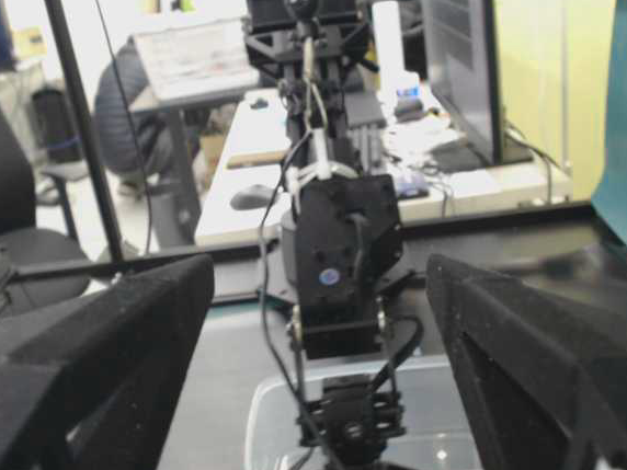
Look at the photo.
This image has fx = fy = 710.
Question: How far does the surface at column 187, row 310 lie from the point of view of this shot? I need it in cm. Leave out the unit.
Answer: 15.1

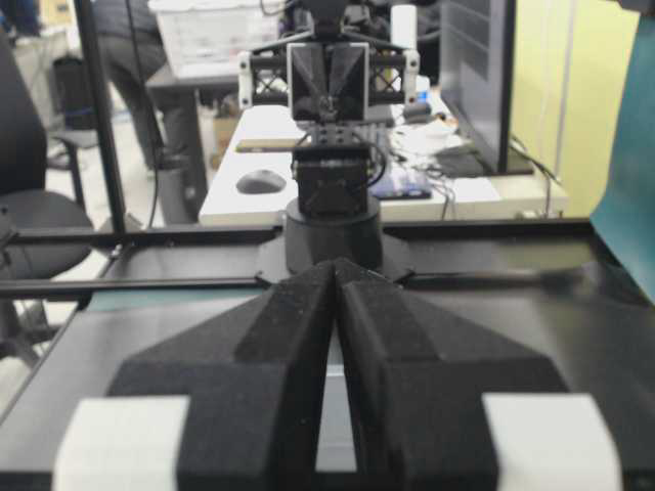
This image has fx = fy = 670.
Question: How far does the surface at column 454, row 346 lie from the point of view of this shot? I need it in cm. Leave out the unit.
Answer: 9.1

